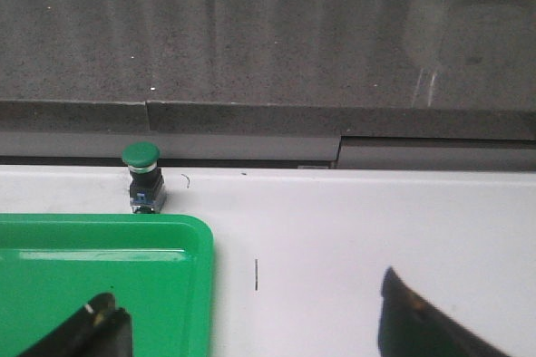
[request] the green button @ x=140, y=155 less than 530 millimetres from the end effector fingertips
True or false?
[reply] true
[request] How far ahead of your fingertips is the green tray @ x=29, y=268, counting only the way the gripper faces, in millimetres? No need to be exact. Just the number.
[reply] 288
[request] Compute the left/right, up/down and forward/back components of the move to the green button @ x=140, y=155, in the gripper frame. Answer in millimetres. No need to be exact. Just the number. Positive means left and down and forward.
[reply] 111, 47, 347
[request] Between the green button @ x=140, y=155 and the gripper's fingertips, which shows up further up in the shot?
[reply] the green button @ x=140, y=155
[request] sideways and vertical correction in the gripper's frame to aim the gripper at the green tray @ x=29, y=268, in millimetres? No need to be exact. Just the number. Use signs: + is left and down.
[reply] 214, 146
